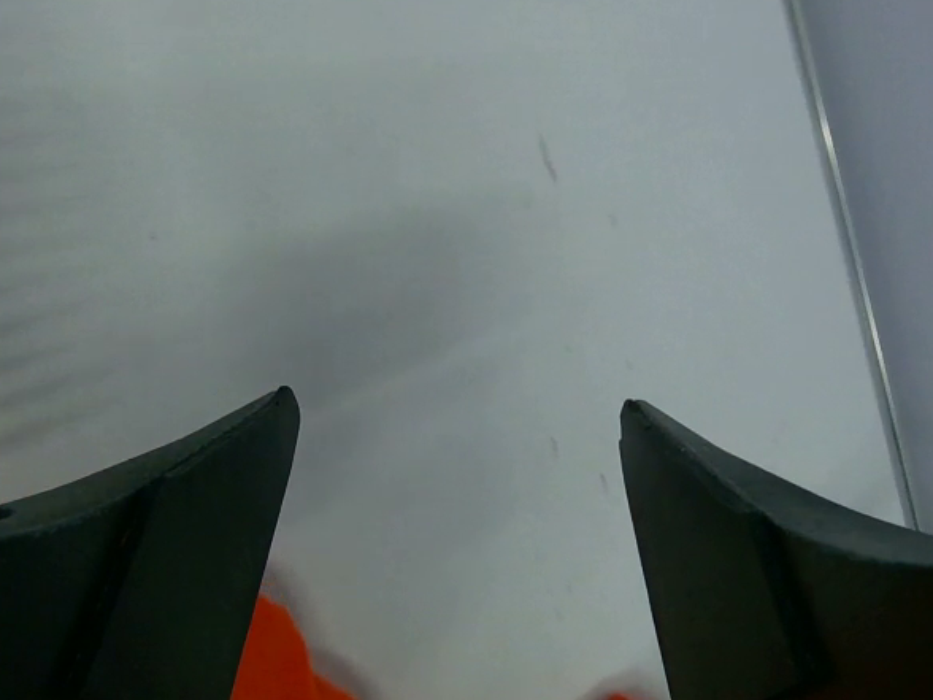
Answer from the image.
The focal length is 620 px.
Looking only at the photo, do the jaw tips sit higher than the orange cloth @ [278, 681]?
Yes.
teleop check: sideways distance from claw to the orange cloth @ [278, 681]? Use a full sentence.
The lateral shift required before the jaws line up with the orange cloth @ [278, 681] is 0.059 m to the left.
